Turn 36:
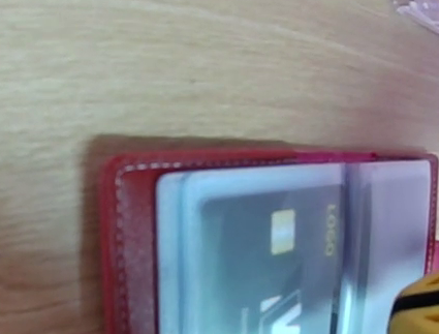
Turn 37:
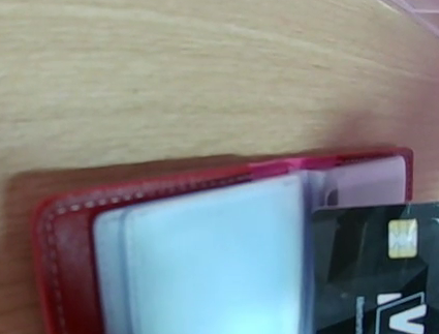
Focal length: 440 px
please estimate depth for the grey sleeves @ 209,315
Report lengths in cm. Looks like 10.3 cm.
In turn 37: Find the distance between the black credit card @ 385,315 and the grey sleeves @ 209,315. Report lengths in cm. Approximately 5.8 cm.
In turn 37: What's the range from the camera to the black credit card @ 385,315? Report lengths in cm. Looks like 12.1 cm.
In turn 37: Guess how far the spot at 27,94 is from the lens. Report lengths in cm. Maybe 8.0 cm.
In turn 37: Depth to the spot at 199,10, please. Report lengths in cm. Approximately 10.6 cm.
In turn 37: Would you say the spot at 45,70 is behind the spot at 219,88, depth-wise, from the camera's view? No.
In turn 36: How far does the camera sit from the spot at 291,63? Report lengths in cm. Roughly 12.7 cm from the viewpoint.
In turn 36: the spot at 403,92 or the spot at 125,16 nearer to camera Looks like the spot at 125,16.
